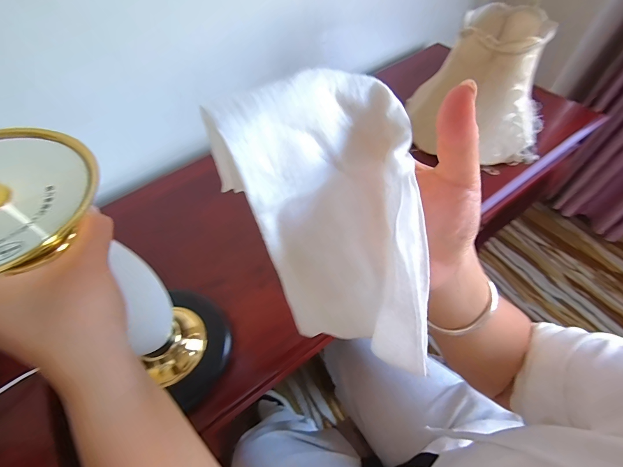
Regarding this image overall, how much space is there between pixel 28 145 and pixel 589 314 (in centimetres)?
160.8

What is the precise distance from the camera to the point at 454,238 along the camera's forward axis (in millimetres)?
185

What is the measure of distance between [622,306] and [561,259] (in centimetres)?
24.9

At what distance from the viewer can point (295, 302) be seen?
21.0 centimetres

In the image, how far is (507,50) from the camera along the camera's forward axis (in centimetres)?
47.8

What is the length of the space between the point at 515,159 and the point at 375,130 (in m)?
0.59

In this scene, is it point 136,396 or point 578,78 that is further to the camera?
point 578,78

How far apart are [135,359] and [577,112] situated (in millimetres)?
1003

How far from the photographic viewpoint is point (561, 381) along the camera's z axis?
24.2 centimetres

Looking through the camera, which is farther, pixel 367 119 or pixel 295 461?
pixel 295 461

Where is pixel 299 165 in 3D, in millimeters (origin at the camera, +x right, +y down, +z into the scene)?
(-6, -33, 143)

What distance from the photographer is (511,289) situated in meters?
1.22

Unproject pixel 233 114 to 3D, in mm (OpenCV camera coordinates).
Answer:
(-33, -51, 125)

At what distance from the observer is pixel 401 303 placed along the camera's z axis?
0.15 meters

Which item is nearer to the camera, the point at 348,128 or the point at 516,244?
the point at 348,128

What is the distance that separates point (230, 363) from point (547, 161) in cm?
89.2

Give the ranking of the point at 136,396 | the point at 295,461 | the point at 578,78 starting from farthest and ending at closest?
the point at 578,78 > the point at 295,461 > the point at 136,396

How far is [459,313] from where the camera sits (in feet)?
0.78

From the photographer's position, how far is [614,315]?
1.12 meters

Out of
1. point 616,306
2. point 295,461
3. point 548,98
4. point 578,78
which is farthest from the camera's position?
point 616,306

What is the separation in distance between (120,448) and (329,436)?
0.53 meters

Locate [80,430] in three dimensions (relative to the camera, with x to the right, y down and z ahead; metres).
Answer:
(-0.139, 0.118, 0.176)

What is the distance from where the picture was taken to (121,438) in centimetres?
18.2
